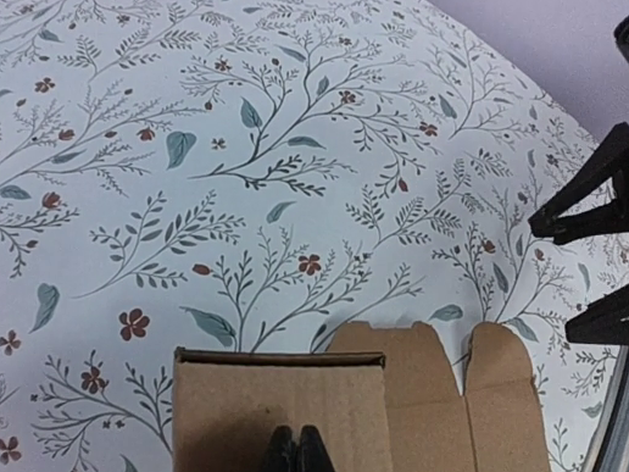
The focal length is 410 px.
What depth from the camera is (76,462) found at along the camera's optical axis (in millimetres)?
151

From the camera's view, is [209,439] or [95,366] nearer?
[209,439]

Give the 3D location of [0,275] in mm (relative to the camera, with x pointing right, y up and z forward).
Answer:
(-171, -22, 181)

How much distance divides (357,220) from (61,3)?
0.348 m

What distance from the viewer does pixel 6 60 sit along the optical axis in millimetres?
254

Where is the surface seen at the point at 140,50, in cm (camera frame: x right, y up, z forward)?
(-14.2, 15.3, 29.8)

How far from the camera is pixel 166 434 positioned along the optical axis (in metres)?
0.172

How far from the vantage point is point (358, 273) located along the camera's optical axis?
0.249 meters

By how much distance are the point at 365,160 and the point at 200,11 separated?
22.0cm

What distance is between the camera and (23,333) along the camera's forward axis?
0.172 metres

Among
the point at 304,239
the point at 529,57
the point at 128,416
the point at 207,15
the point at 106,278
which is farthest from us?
the point at 529,57

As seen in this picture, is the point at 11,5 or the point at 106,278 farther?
the point at 11,5

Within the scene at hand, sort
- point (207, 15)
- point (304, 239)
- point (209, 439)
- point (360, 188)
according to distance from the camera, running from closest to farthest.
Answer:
point (209, 439) < point (304, 239) < point (360, 188) < point (207, 15)

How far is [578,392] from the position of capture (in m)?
0.252

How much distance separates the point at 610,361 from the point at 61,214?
415 mm

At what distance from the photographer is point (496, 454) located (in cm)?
21.0

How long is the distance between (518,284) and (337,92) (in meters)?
0.211

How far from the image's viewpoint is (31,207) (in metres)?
0.205

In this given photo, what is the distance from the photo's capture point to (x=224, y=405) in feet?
0.320

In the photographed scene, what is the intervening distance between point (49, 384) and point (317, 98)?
0.275 meters

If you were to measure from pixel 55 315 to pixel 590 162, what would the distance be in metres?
0.291

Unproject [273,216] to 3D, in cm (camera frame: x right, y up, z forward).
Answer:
(-2.5, 1.2, 25.2)

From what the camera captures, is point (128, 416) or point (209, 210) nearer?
point (128, 416)
